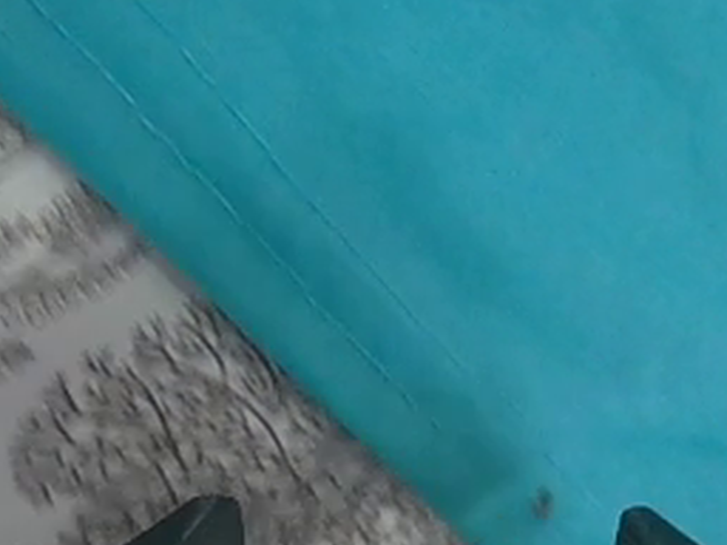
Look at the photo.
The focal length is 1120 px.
What's the distance to the surface at [447, 4] from the camera position? Answer in a sentence.
Answer: That's 131 mm.
What's the depth to the surface at [242, 109]? Answer in a sentence.
Answer: It's roughly 127 mm from the lens.
Let me know the depth of the surface at [276, 495]. Tell me briefly.
Answer: 154 mm, roughly.
The surface at [134, 154] vs the surface at [614, 344]: is the first one nearer the camera? True or false?
Answer: True.
Estimate the camera's range to the surface at [643, 444]. Answer in a sentence.
Answer: That's 172 mm.
